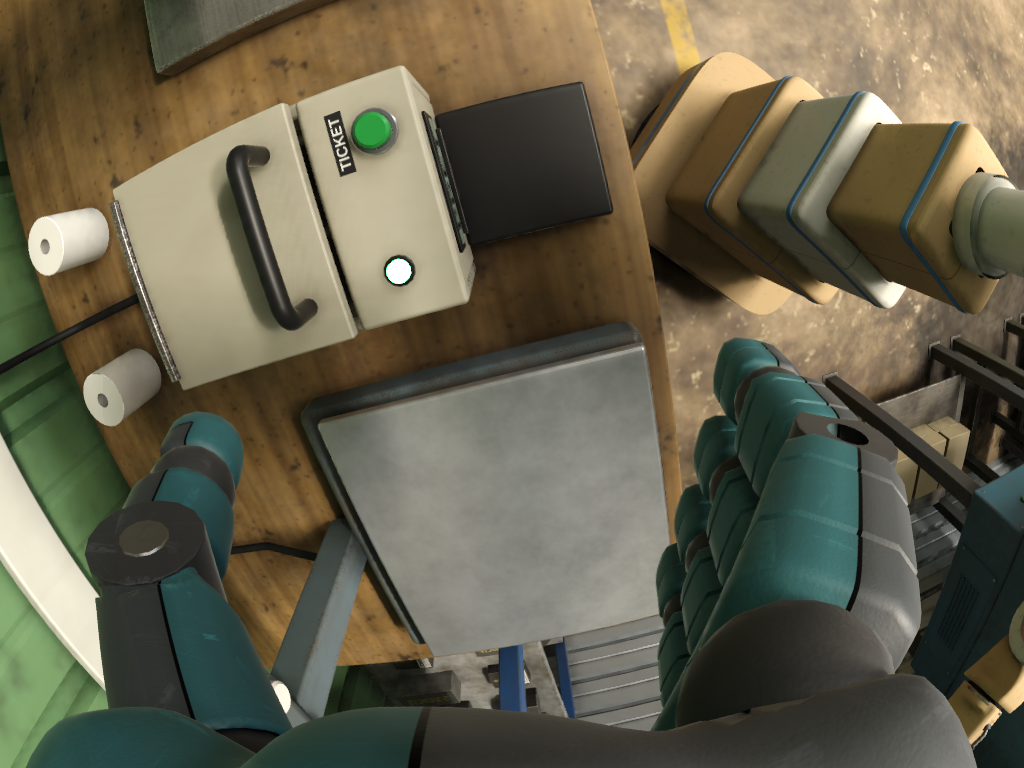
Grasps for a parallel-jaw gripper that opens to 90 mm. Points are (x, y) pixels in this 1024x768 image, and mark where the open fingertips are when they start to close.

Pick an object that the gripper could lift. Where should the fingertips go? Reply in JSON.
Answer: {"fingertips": [[101, 356], [138, 419]]}

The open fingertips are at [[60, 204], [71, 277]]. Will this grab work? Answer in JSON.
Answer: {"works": true}

